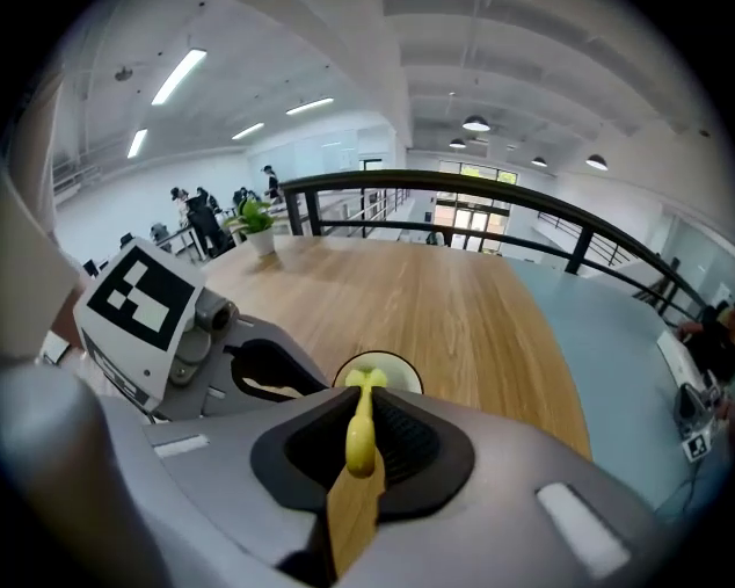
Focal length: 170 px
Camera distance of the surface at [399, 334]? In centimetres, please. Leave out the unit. 30.8
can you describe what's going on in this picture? a gripper is holding a small yellow object over a wooden table, with a round pale dish or bowl just beyond it. behind the table there's a railing and a big bright room with white walls and ceiling lights. a few people are around some desks off to the left.
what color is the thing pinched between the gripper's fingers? yellow
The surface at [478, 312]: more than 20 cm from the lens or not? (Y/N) Y
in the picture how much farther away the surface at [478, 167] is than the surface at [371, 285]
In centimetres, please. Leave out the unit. 417.1
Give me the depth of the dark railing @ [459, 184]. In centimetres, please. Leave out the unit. 60.5
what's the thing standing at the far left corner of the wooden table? it's a small leafy plant in a pot.
